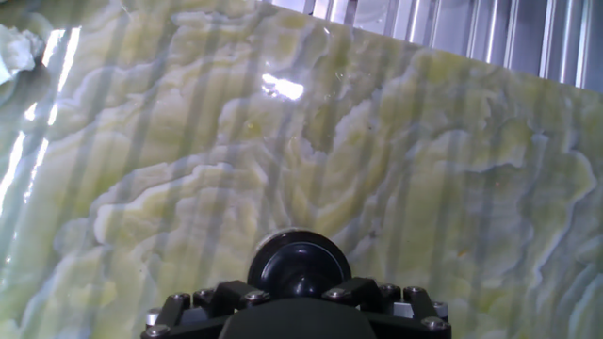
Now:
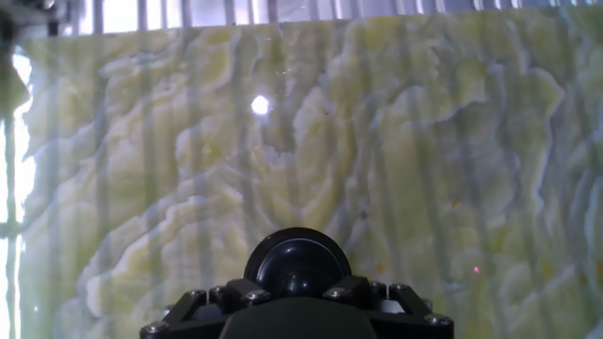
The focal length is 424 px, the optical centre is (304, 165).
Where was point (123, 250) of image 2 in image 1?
[142, 191]
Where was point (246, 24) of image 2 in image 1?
[321, 19]
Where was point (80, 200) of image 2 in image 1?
[118, 130]
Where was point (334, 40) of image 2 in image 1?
[399, 61]
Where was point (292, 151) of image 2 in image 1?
[327, 152]
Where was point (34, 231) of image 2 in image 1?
[66, 144]
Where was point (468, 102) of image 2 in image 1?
[504, 162]
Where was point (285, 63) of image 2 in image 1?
[347, 68]
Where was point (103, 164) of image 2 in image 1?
[149, 104]
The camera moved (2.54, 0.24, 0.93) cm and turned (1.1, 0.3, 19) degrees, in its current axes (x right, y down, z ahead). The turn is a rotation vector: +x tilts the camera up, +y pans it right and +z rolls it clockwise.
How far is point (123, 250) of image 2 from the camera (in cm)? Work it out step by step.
Same point in image 1: (142, 191)
Lens distortion: small
With the camera's turn undone = (142, 191) rotated by (-1.1, -0.3, -19) degrees = (158, 251)
Shift in x = 158 − 123 = 35 px
Pixels from centre = 158 − 304 = -146 px
Depth = (focal length × move right − pixels from centre × move ahead) / shift = (424 × 2.54 − (-146) × 0.93) / 35 = (1076.96 − (-135.78)) / 35 = 1212.74 / 35 = 34.6 cm
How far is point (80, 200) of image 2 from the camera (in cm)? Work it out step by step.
Same point in image 1: (118, 130)
Lens distortion: small
With the camera's turn undone = (118, 130) rotated by (-1.1, -0.3, -19) degrees = (115, 201)
Shift in x = 115 − 80 = 35 px
Pixels from centre = 115 − 304 = -189 px
Depth = (focal length × move right − pixels from centre × move ahead) / shift = (424 × 2.54 − (-189) × 0.93) / 35 = (1076.96 − (-175.77)) / 35 = 1252.73 / 35 = 35.8 cm
